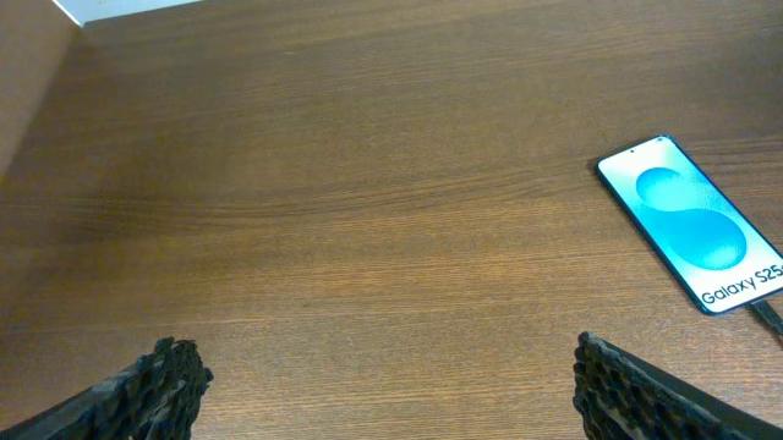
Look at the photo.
how far left or right do the fingers have to go to be in line with the phone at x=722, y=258
(Unit: mm) Answer: 266 millimetres to the right
What forward distance along the gripper's axis separates the fingertips from the phone, in mm? Answer: 201 millimetres
